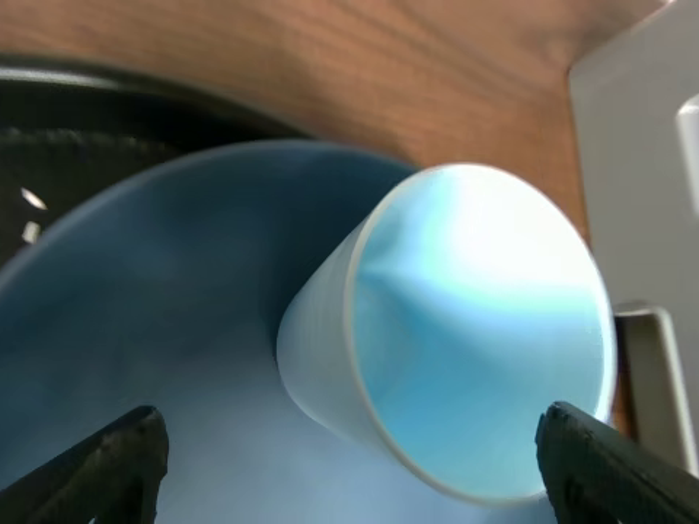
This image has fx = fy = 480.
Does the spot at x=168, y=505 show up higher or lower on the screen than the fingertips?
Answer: Lower
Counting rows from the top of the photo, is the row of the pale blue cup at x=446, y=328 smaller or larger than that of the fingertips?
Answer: Smaller
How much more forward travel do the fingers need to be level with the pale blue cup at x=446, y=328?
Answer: 6.9 cm
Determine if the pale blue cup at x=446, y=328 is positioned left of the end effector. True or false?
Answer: False
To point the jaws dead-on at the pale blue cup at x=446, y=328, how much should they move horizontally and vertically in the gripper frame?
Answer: Right: 3.3 cm; down: 2.2 cm
